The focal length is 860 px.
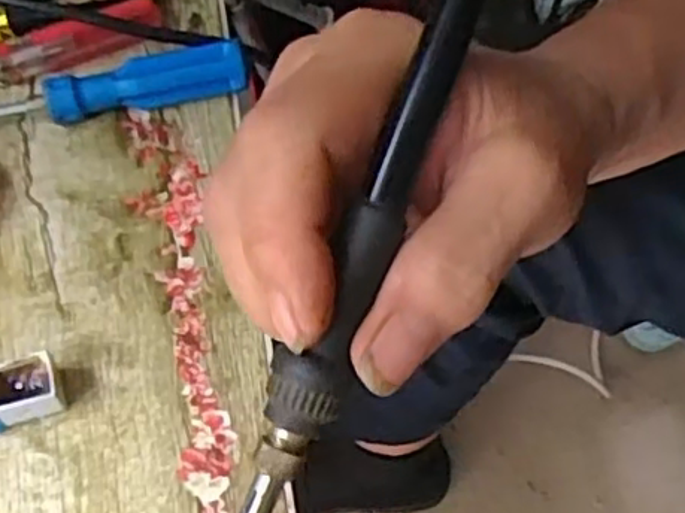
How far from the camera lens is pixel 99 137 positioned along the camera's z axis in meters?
0.405

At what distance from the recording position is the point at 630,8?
0.303 meters

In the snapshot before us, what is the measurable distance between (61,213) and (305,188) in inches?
8.62

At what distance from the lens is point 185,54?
406 mm

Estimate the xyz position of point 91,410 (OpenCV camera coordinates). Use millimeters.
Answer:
(-98, 61, 336)

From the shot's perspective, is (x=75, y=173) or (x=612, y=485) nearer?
(x=75, y=173)

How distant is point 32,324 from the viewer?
1.168 feet

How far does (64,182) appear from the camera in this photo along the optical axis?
39.2 cm

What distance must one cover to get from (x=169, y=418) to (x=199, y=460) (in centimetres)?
2.1

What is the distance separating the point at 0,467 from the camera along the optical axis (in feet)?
1.067

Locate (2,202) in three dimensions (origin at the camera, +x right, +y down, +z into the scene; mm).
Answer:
(-150, -23, 389)

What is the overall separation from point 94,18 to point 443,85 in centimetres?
24.9

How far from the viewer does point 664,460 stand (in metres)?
0.821

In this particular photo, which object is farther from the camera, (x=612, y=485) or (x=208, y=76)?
(x=612, y=485)

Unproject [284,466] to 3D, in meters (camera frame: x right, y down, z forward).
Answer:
(-0.014, 0.052, 0.207)

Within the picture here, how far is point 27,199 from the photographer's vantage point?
388mm

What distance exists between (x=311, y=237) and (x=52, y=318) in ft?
0.652

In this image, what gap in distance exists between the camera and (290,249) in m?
0.194

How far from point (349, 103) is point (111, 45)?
25.2 centimetres

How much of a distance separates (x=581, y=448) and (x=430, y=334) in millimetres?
672
